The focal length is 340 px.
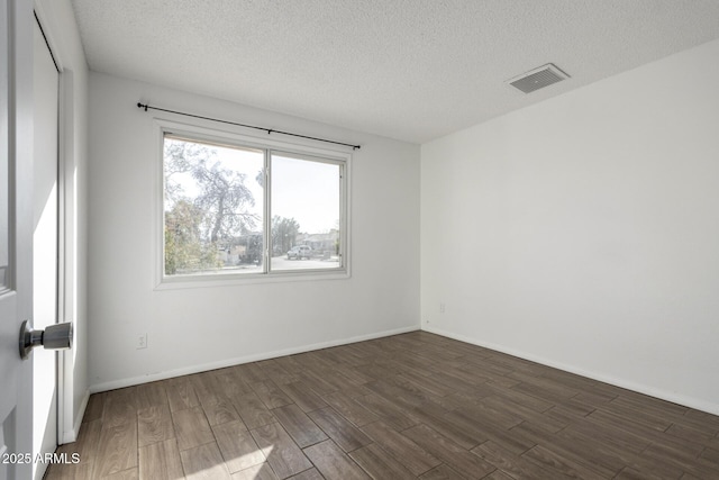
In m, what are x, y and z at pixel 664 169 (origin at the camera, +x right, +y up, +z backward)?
(2.37, 0.55, -2.66)

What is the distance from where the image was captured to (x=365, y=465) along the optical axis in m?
1.85

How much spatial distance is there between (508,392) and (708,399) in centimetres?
133

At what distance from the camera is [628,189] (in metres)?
2.86

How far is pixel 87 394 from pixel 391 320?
3142 mm

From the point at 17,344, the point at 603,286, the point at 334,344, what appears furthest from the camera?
the point at 334,344

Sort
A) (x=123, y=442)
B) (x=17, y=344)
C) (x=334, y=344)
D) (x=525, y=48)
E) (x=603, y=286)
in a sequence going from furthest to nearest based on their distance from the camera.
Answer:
(x=334, y=344) → (x=603, y=286) → (x=525, y=48) → (x=123, y=442) → (x=17, y=344)

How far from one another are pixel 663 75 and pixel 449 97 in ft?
5.36

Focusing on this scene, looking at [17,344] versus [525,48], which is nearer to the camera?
[17,344]

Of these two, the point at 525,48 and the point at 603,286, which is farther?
the point at 603,286

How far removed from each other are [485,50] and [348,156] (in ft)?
6.57

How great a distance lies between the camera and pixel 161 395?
8.83ft

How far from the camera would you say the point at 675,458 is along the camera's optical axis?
193 cm

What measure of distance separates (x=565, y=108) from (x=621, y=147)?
0.64 meters

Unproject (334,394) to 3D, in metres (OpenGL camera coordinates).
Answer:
(-0.20, -1.23, -2.73)

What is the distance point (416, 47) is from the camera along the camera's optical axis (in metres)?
2.52

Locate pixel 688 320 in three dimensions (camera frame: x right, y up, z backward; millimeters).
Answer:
(2438, -600, -2543)

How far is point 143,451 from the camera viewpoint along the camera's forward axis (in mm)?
1980

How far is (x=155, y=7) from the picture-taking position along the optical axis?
2.10 m

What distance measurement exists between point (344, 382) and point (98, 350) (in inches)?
78.8

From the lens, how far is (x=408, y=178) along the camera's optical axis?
4.72m

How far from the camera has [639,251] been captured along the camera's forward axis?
279cm

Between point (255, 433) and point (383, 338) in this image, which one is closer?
point (255, 433)
